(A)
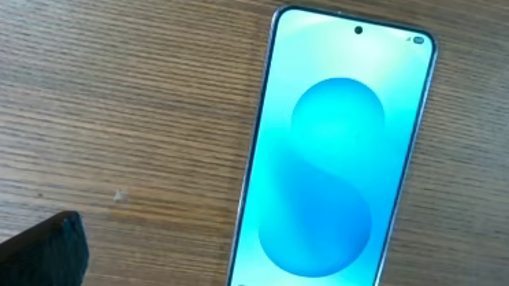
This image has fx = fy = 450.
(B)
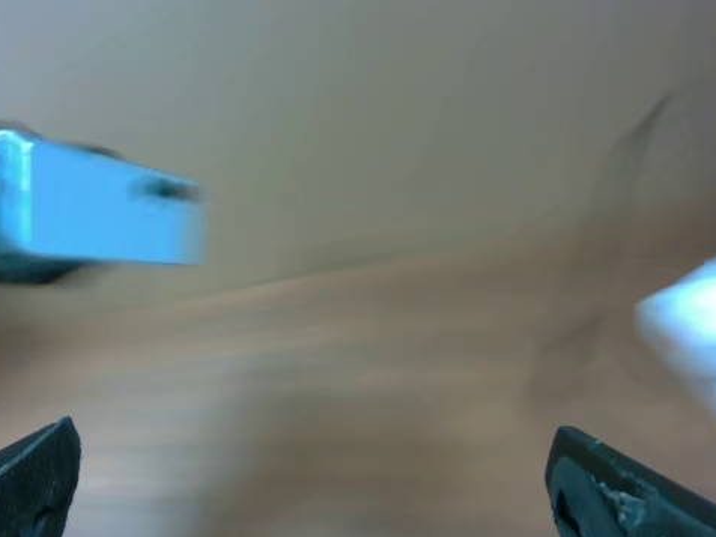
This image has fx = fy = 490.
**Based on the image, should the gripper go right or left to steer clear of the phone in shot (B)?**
Right.

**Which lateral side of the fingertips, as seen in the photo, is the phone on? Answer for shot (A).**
Right.

